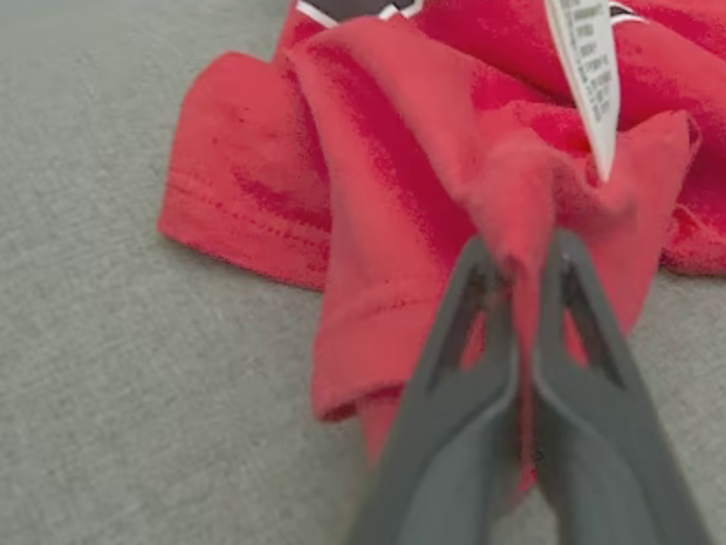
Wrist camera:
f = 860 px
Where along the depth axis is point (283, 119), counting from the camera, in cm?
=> Roughly 23.7 cm from the viewpoint.
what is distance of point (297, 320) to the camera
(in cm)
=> Maybe 22.3 cm.
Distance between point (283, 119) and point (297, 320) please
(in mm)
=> 55 mm
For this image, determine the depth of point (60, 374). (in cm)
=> About 21.9 cm.
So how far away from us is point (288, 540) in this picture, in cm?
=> 18.4 cm or so.
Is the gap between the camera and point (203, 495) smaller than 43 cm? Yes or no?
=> Yes.
